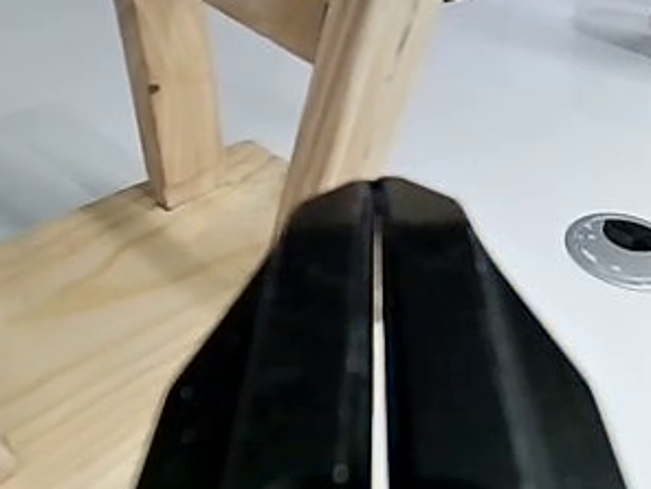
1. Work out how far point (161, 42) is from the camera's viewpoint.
0.271m
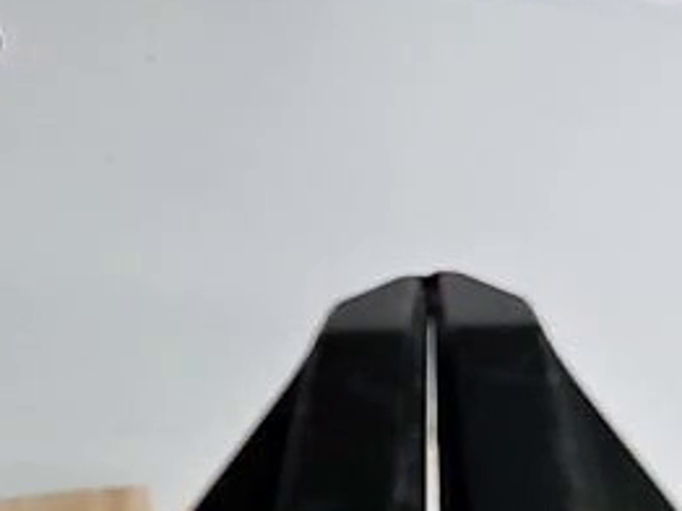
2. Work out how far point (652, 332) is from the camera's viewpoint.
0.245m
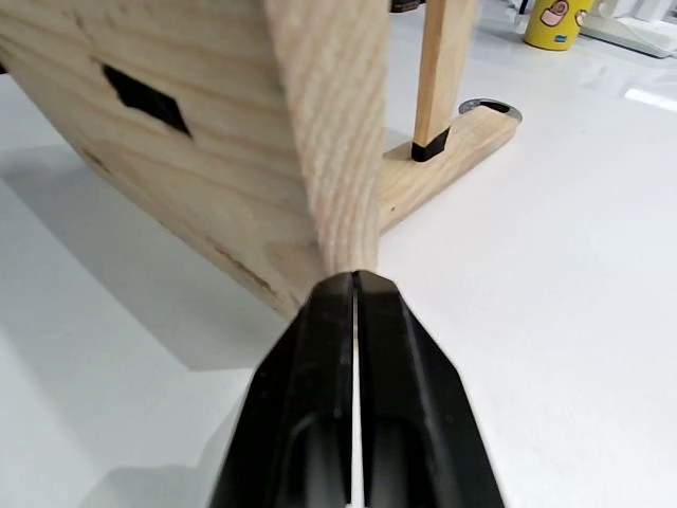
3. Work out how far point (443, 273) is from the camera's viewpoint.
0.182m
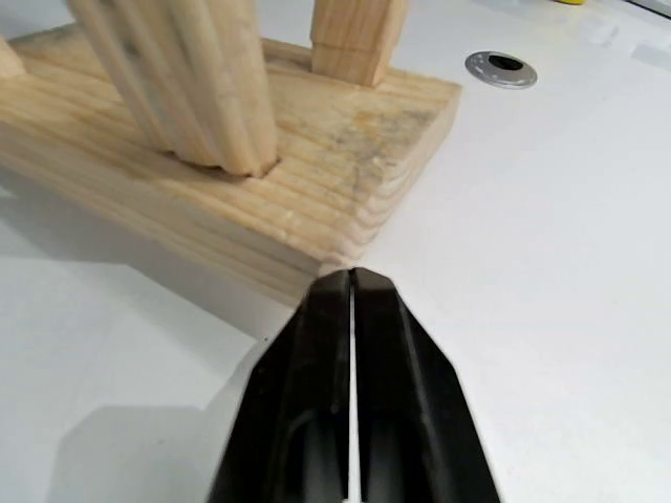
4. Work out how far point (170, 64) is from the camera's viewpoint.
0.089m
